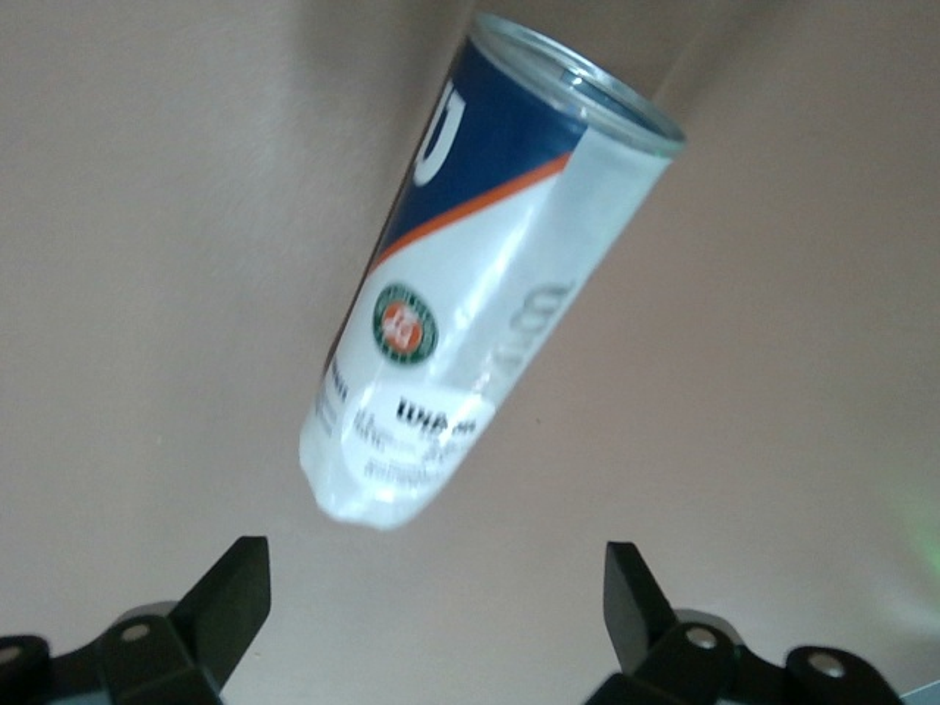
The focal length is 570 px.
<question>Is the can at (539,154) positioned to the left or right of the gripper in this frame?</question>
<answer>Right.</answer>
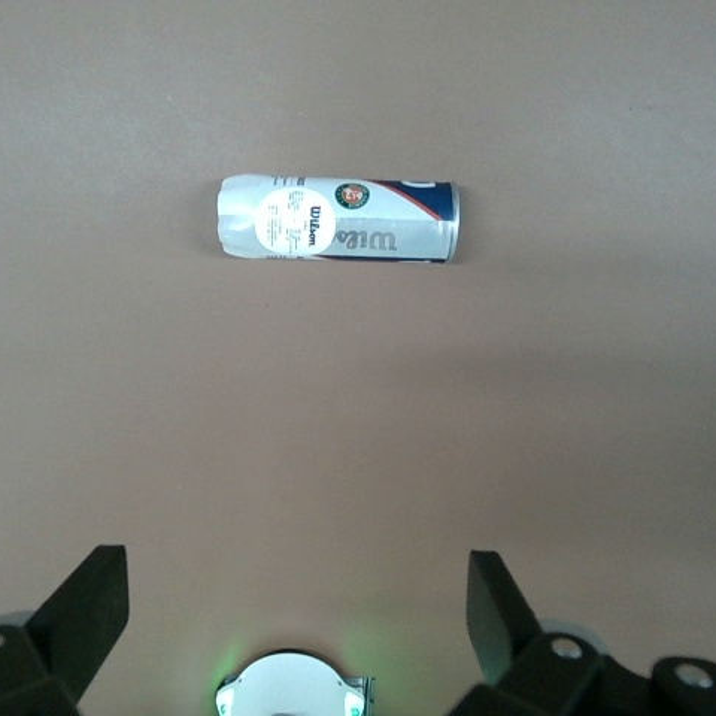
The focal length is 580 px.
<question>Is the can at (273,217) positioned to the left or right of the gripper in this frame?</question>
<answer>Left.</answer>
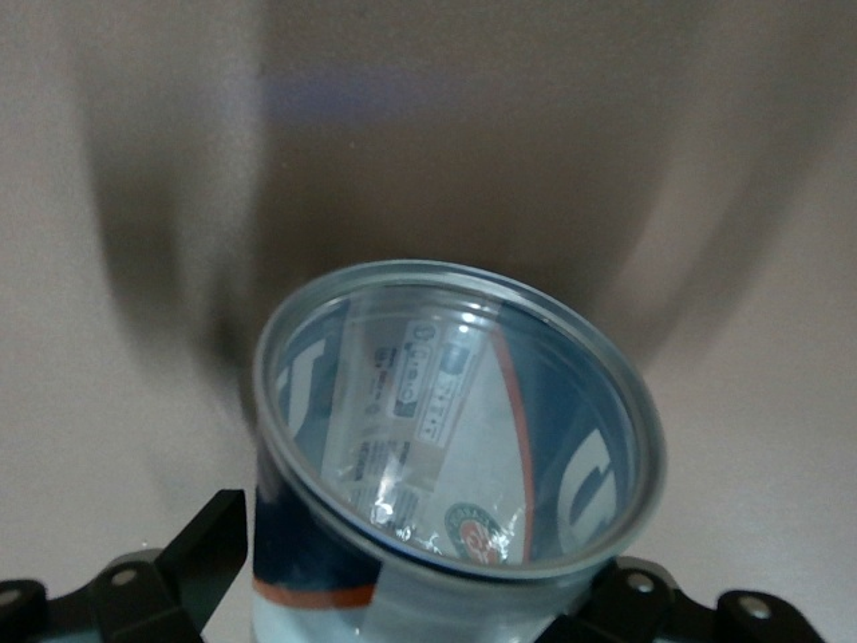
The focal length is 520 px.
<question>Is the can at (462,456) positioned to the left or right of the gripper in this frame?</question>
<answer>Right.</answer>
